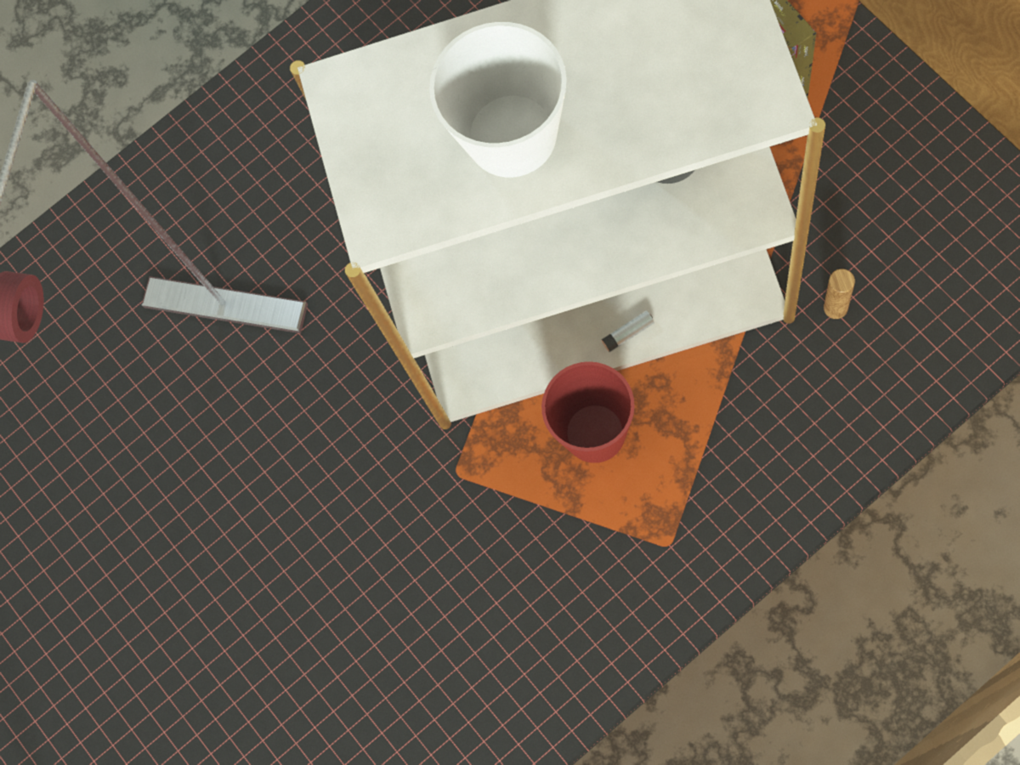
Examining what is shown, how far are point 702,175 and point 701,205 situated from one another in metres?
0.026

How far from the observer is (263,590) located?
4.967ft

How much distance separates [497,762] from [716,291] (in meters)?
0.471

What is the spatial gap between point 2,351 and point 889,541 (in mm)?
1142

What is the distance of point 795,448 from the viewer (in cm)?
149.4

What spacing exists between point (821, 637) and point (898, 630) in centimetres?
9.7

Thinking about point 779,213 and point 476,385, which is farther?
point 476,385

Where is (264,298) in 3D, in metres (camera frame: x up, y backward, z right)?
(0.080, -1.581, -0.235)

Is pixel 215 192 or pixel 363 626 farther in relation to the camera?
pixel 215 192

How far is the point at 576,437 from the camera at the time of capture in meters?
1.513

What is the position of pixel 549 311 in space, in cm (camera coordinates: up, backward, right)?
(5.7, -132.7, 3.2)

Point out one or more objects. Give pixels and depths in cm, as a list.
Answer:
- battery (627, 331): 151.4 cm
- cup (501, 96): 115.4 cm

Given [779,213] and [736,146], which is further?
[779,213]

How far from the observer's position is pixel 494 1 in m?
1.655

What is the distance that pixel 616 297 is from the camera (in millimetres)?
1539

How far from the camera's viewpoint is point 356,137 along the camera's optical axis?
116.4 centimetres

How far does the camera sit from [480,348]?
1540 mm

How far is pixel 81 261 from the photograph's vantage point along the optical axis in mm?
1628
